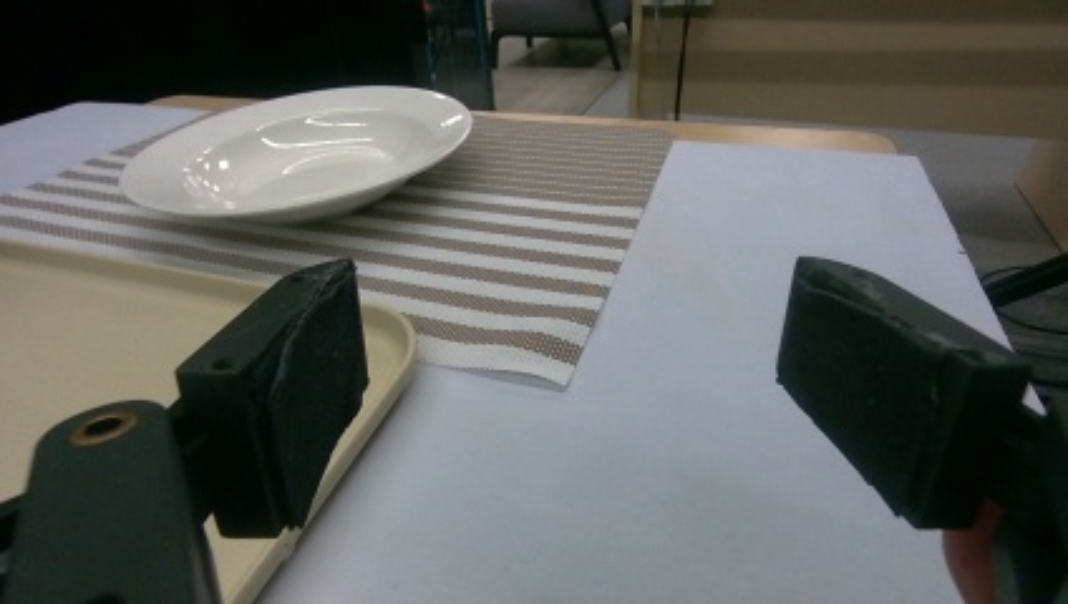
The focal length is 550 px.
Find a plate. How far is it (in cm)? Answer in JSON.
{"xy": [298, 144], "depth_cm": 40.6}
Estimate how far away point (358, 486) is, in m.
0.179
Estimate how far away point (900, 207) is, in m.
0.300
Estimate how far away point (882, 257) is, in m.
0.261
